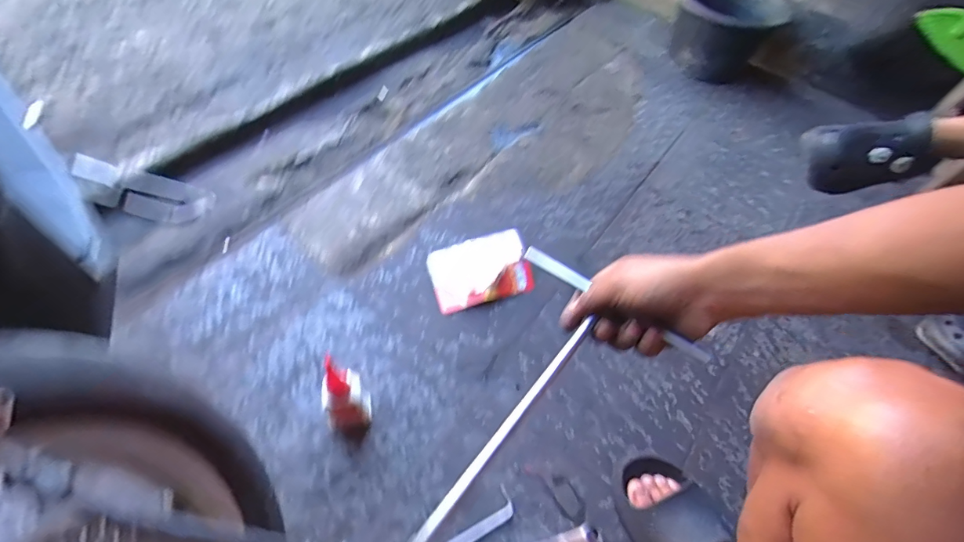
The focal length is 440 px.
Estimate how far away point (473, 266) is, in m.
0.76
